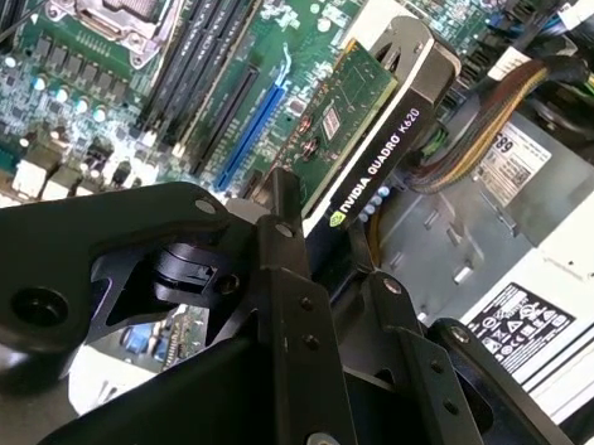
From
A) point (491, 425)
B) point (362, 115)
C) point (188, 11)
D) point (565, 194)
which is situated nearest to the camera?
point (491, 425)

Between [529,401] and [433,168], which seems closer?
[529,401]

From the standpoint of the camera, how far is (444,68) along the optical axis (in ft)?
0.435

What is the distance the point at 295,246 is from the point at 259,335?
0.033 m

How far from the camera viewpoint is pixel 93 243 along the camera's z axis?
0.269ft

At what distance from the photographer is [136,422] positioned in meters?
0.062

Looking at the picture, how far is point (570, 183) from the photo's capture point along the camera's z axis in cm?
24.7

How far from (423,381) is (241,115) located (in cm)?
28.8

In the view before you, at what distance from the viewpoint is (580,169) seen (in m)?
0.246

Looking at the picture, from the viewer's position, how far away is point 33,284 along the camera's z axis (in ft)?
0.225

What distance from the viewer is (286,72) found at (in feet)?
1.104

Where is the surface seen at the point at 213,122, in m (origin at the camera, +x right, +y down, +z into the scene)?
(-0.058, -0.070, 0.350)

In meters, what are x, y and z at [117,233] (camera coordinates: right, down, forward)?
(-0.032, 0.002, 0.087)

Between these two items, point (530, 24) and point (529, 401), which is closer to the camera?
point (529, 401)

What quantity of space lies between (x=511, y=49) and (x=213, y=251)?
0.254m

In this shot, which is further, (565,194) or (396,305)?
(565,194)

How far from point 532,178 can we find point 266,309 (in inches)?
8.98

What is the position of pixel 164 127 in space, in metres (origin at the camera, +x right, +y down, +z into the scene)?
(-0.092, -0.065, 0.345)

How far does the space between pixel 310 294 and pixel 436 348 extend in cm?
2.8

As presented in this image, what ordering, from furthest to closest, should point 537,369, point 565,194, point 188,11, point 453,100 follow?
point 453,100
point 188,11
point 537,369
point 565,194

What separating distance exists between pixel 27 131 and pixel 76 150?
3.5cm

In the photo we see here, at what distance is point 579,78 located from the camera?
28.3 centimetres

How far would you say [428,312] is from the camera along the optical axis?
0.293 m
